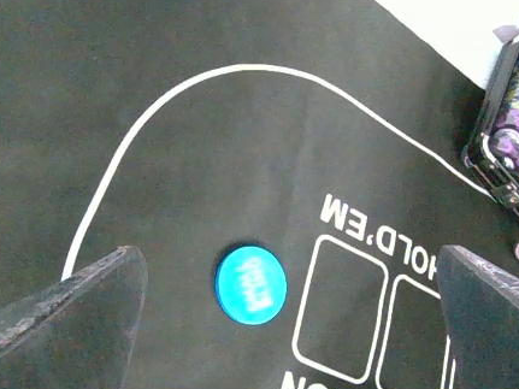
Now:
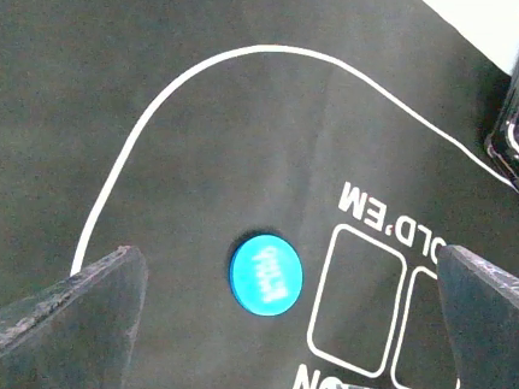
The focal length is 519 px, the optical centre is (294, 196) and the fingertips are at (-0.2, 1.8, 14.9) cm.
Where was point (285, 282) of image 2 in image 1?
[269, 291]
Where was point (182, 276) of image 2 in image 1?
[169, 287]
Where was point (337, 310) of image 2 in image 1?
[322, 318]
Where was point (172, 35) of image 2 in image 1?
[157, 55]
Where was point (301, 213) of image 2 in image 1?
[284, 225]
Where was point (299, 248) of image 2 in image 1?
[282, 259]
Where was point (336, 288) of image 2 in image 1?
[320, 297]
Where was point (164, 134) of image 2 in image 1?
[149, 150]
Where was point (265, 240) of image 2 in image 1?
[249, 251]
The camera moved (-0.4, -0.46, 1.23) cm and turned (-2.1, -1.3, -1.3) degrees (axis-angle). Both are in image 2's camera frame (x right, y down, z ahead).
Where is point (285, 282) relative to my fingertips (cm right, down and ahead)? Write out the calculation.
In image 1: (269, 291)
Lens distortion: small, but the parallax is too slight for a reliable depth
Depth by eye ≈ 33.0 cm
Right of the camera = (x − centre x) × depth ÷ focal length = (285 − 294) × 33.0 ÷ 519 = -0.6 cm
Down from the camera = (y − centre y) × depth ÷ focal length = (282 − 196) × 33.0 ÷ 519 = 5.5 cm
Offset = (right, down, depth) − fingertips = (-0.6, 5.5, 33.0) − (-0.2, 1.8, 14.9) = (-0.4, 3.7, 18.1) cm
If I closed now, would that point be between the fingertips? no
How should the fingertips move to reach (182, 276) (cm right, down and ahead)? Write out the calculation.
In image 1: (169, 287)
Lens distortion: small, but the parallax is too slight for a reliable depth
Depth by eye ≈ 30.0 cm
Right of the camera = (x − centre x) × depth ÷ focal length = (182 − 294) × 30.0 ÷ 519 = -6.5 cm
Down from the camera = (y − centre y) × depth ÷ focal length = (276 − 196) × 30.0 ÷ 519 = 4.6 cm
Offset = (right, down, depth) − fingertips = (-6.5, 4.6, 30.0) − (-0.2, 1.8, 14.9) = (-6.3, 2.8, 15.1) cm
If I closed now, would that point be between the fingertips? no
